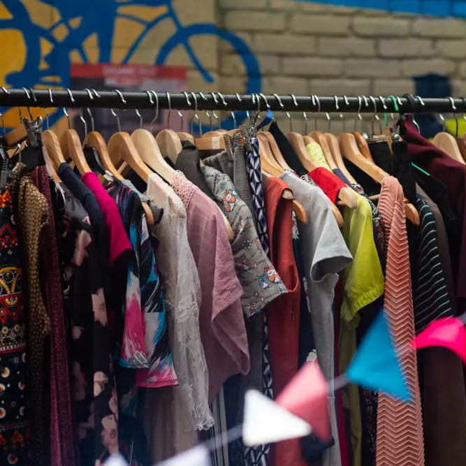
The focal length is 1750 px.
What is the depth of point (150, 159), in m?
5.12
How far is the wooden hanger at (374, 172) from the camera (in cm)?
523.3
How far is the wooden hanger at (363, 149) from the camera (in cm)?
528.1
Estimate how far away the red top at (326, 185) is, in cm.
513.3
